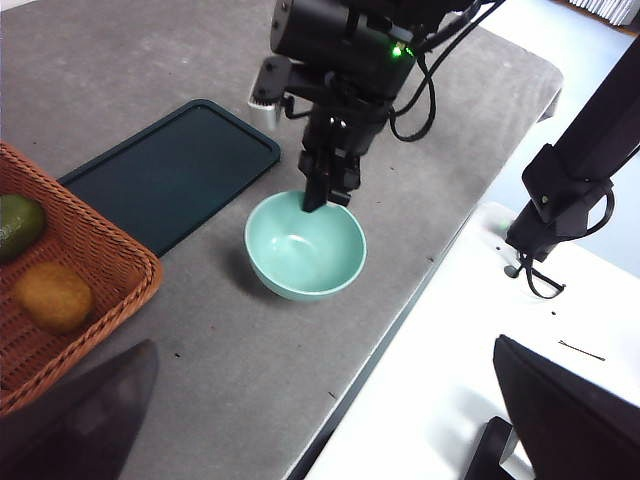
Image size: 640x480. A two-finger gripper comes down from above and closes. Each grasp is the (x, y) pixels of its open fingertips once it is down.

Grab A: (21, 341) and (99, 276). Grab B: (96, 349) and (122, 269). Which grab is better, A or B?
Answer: A

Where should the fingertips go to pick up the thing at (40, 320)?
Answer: [[15, 327], [100, 283]]

